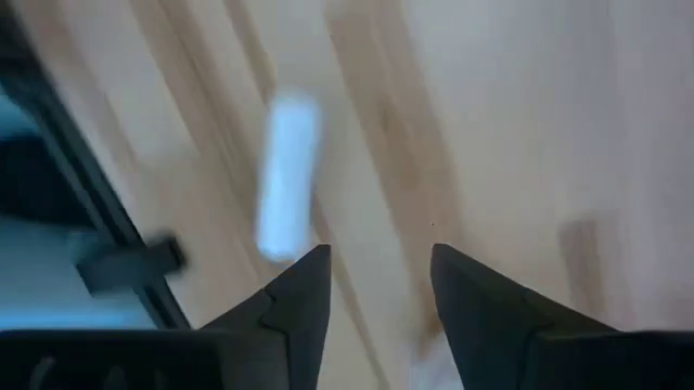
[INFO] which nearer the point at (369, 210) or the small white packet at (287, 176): the small white packet at (287, 176)
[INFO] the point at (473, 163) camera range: 197 millimetres
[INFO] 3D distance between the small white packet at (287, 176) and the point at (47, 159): 139 millimetres
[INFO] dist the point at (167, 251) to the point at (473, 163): 184 millimetres
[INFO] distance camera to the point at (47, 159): 194 millimetres
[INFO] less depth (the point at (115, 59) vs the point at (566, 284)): the point at (115, 59)
